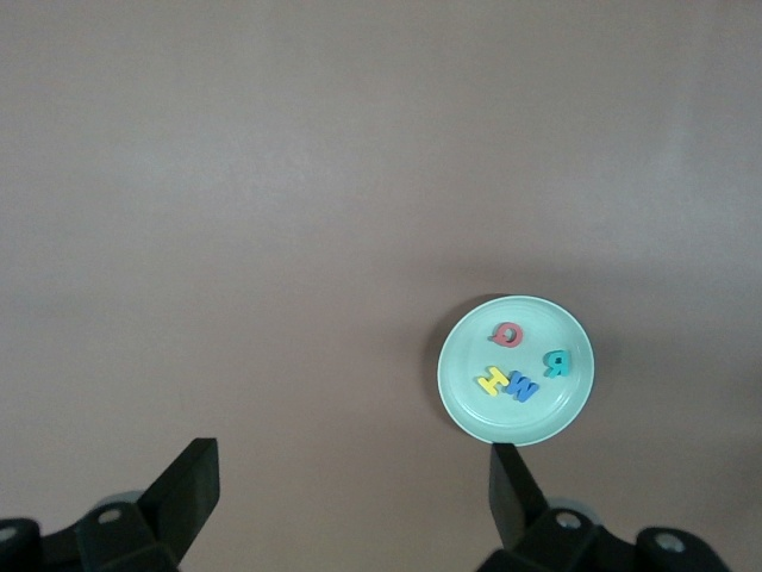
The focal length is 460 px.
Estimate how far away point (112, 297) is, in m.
0.594
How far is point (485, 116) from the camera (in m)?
0.560
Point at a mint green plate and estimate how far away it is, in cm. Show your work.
Pixel: (501, 417)
Edges: (438, 370), (593, 370)
Size in pixels = 593 − 438 = 155 px
Physical size ≈ 19.7 cm
Distance from the camera = focal length × physical size ÷ size in pixels = 460 × 19.7 ÷ 155 = 58.5 cm
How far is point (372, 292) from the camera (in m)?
0.594
